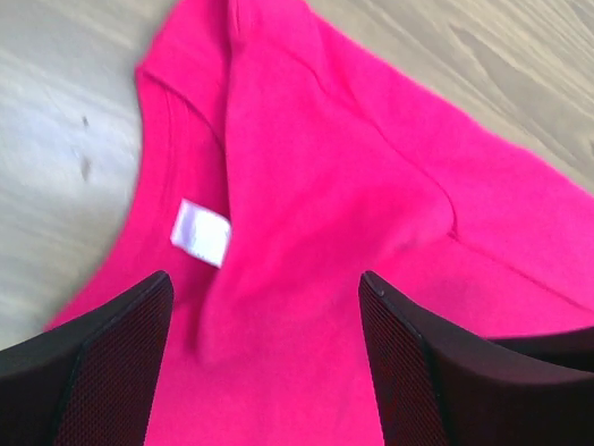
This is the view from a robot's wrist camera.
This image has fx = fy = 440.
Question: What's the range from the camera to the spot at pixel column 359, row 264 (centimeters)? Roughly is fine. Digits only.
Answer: 31

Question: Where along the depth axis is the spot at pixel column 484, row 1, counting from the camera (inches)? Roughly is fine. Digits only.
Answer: 14

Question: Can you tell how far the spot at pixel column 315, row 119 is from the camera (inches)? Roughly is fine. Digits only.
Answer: 12

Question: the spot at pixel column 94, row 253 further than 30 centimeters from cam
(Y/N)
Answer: N

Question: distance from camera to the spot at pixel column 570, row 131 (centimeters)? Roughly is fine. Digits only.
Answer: 41

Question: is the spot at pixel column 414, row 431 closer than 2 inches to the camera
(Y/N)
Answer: N

